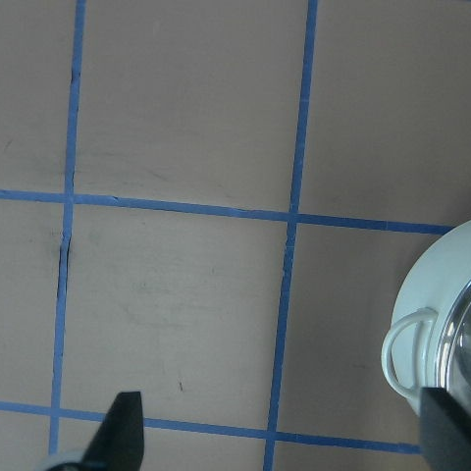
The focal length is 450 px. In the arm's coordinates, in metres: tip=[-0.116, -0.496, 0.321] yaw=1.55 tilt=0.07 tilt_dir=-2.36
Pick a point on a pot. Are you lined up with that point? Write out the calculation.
Pot: pixel (431, 284)
Going straight down, the gripper lands at: (268, 273)
Error right in the picture ≈ 0.138 m
Error up in the picture ≈ 0.003 m
Picture right, in the arm's axes = (cos(yaw), sin(yaw)) = (cos(1.55), sin(1.55)) = (0.021, 1.000)
Picture up, in the arm's axes = (-sin(yaw), cos(yaw)) = (-1.000, 0.021)
Move = error right · picture right + error up · picture up = 0.138 · (0.021, 1.000) + 0.003 · (-1.000, 0.021) = (0.000, 0.138) m
New position = tip + move = (-0.116, -0.496) + (0.000, 0.138) = (-0.116, -0.358) m
Length of the move = √(0.000² + 0.138²) = 0.138 m
Lined up (within 0.02 m)? 0.138 ≥ 0.02, so no
